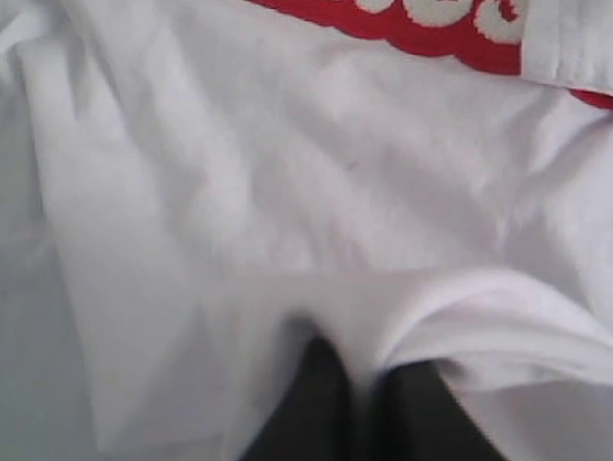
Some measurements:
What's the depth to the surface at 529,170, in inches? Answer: 11.0 inches.
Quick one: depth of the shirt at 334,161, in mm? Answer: 311 millimeters.
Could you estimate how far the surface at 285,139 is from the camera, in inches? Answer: 12.6 inches.
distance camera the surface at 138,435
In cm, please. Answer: 30.9 centimeters.
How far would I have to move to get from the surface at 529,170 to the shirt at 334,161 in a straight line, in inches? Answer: 3.1 inches.
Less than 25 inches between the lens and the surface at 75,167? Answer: Yes.
